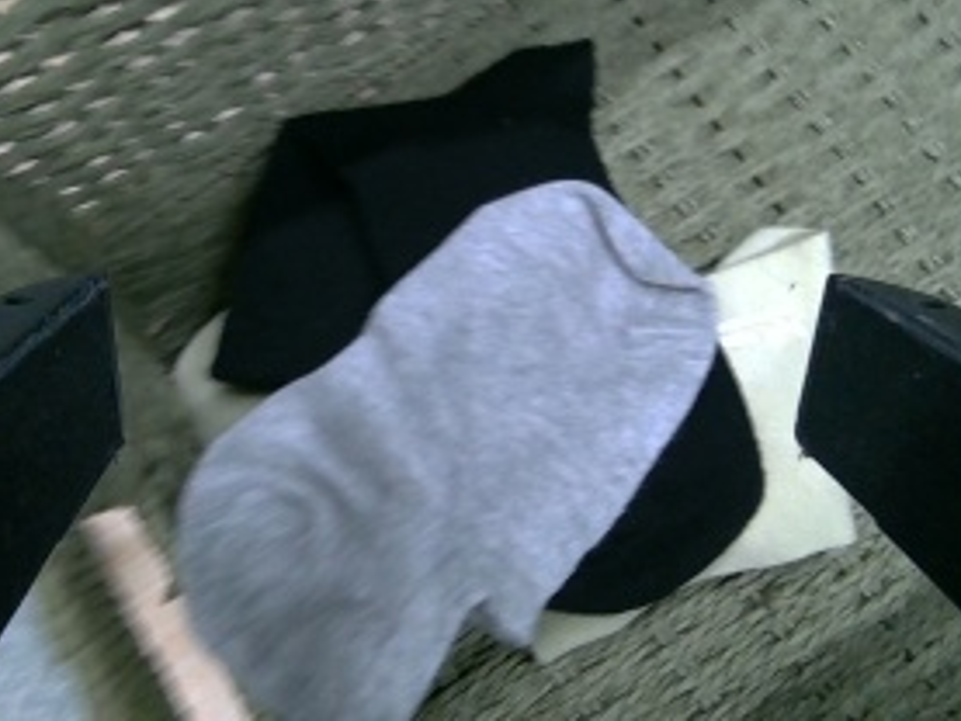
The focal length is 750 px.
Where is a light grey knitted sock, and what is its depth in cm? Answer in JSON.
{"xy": [372, 528], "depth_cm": 15.5}
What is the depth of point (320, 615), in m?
0.145
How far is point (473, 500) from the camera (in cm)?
16.9
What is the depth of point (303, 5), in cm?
18.7
